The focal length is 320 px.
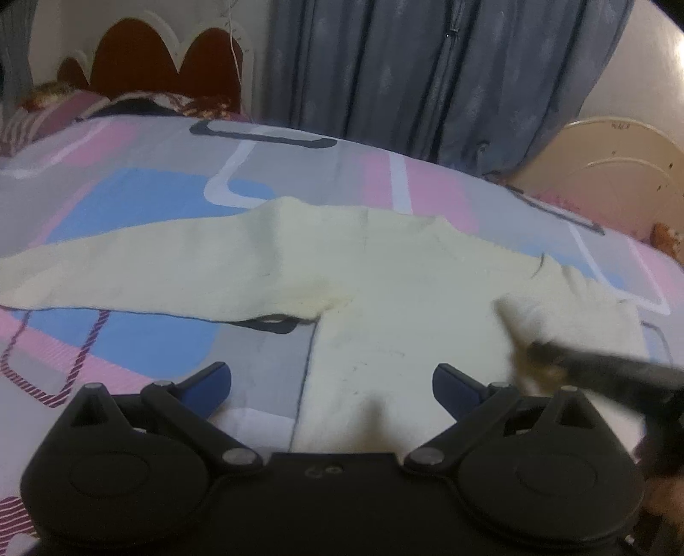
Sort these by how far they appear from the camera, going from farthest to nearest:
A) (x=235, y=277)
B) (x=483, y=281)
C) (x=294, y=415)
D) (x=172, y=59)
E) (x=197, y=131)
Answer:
(x=172, y=59) > (x=197, y=131) > (x=483, y=281) > (x=235, y=277) > (x=294, y=415)

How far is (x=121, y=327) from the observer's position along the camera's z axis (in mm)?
214

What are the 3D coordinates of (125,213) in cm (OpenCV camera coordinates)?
(-24.0, -8.8, 29.6)

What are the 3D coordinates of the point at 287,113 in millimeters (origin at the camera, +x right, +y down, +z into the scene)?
(-206, -741, 1171)

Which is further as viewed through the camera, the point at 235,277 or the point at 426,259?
the point at 426,259

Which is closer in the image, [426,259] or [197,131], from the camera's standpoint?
[426,259]

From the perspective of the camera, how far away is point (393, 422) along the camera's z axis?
0.671ft

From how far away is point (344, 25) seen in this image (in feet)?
2.87

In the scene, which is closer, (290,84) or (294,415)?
(294,415)

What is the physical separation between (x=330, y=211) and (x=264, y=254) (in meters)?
0.10

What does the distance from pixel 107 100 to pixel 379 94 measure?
3.861 feet

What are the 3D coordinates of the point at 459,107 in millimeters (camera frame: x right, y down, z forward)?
(474, -714, 1029)

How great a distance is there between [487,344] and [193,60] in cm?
150.5

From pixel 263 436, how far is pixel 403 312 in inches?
5.93

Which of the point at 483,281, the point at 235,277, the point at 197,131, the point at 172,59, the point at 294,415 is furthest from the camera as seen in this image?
the point at 172,59

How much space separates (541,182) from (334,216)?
4.424ft

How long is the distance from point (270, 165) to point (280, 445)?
0.35 metres

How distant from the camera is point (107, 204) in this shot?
29.8cm

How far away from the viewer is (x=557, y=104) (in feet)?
2.86

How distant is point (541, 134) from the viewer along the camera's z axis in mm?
983

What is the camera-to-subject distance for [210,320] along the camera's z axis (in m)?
0.24

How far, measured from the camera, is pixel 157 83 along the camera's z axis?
107.6 centimetres

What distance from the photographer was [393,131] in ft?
3.91
